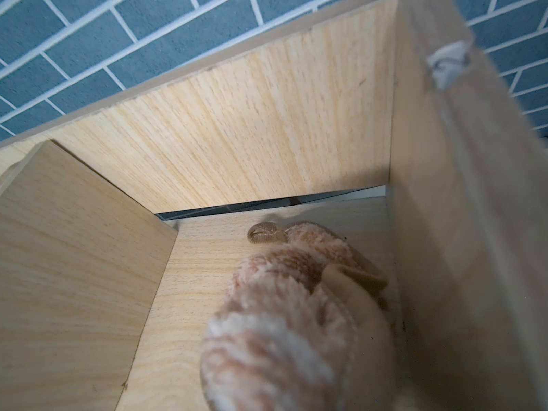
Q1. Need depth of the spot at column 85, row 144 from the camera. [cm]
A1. 13.6

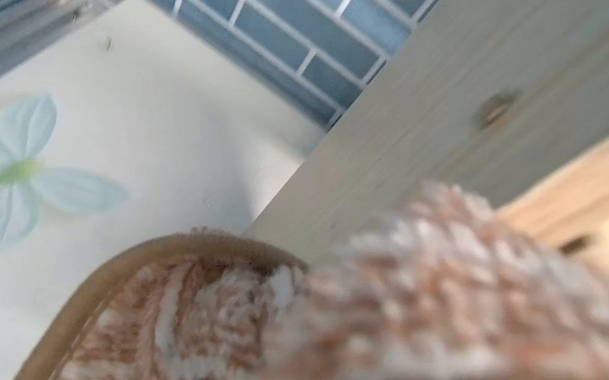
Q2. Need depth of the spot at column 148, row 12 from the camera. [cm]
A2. 40.8

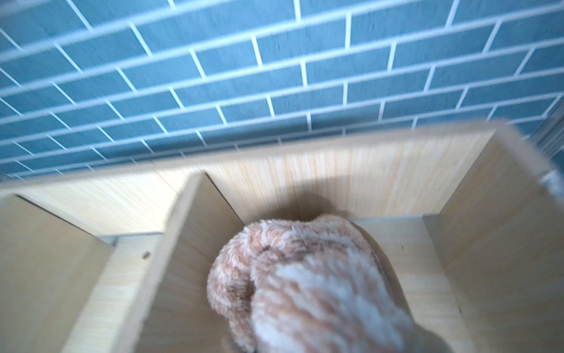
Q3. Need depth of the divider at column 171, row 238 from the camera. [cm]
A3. 11.2

